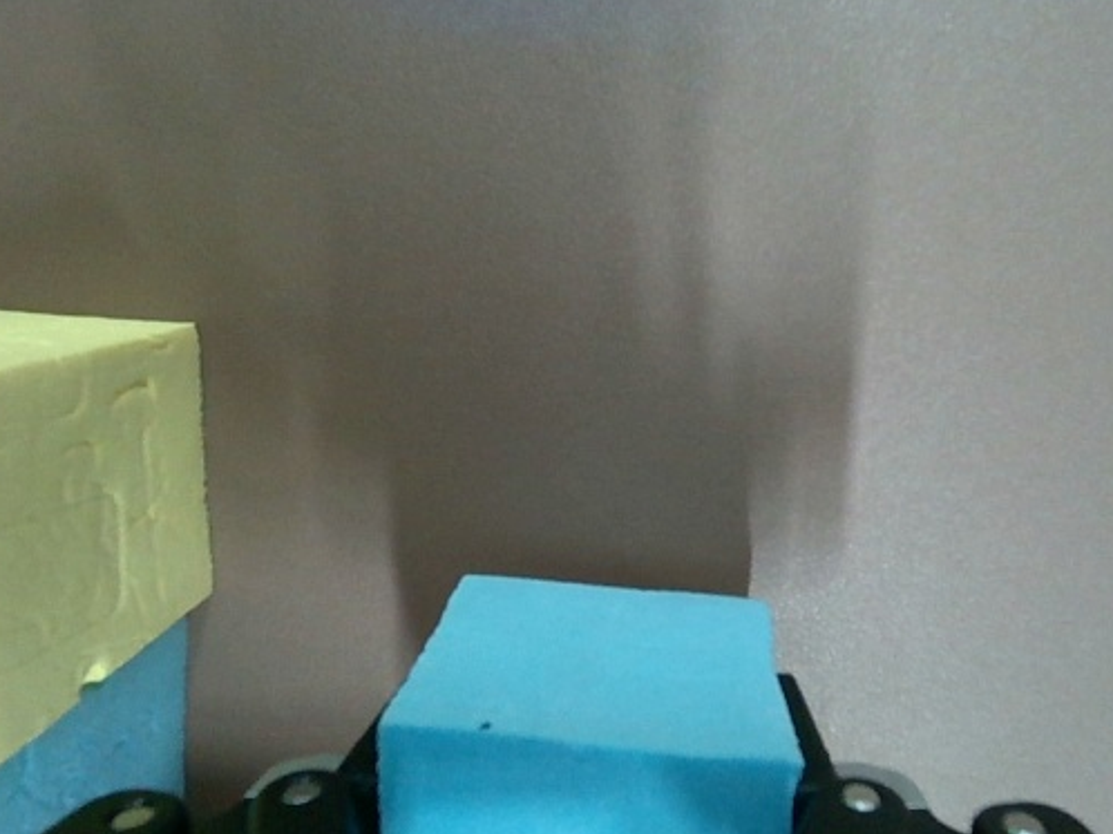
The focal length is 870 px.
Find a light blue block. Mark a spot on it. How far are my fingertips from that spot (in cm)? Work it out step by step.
Where the fingertips would meet: at (603, 742), depth ≈ 16.4 cm
Light blue block: at (593, 763), depth ≈ 11.7 cm
Forward = object depth − fingertip depth = 11.7 − 16.4 = -4.7 cm
Right of the fingertips ≈ 0.2 cm
Down from the fingertips ≈ -1.5 cm
Straight-line distance = √(forward² + right² + down²) = √((-4.7)² + 0.2² + (-1.5)²) = 4.9 cm
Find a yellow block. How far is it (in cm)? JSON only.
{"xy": [72, 517], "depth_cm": 14.0}
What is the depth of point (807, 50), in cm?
15.8
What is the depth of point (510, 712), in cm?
12.3
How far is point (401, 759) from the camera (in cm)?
11.7
